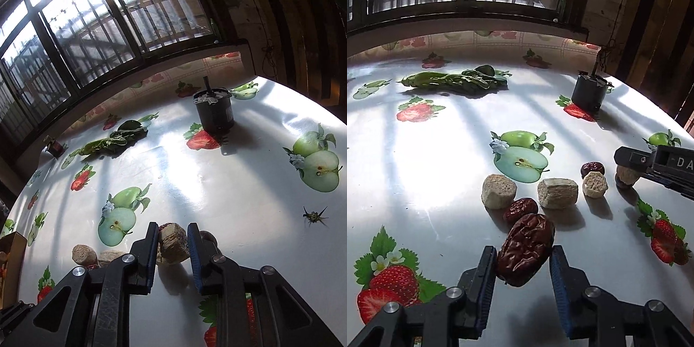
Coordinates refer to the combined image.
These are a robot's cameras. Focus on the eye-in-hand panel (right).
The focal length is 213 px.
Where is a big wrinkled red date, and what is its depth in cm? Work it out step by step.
Position in the image: (526, 249)
Edge pixels: (506, 239), (546, 260)
Span in the image = √((546 − 506)² + (260 − 239)²) = 45 px
Physical span ≈ 2.6 cm
Distance from the camera = focal length × physical span / span in the image = 213 × 2.6 / 45 = 12.3 cm
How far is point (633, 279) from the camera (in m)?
0.159
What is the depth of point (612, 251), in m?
0.175
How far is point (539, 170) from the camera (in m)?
0.225
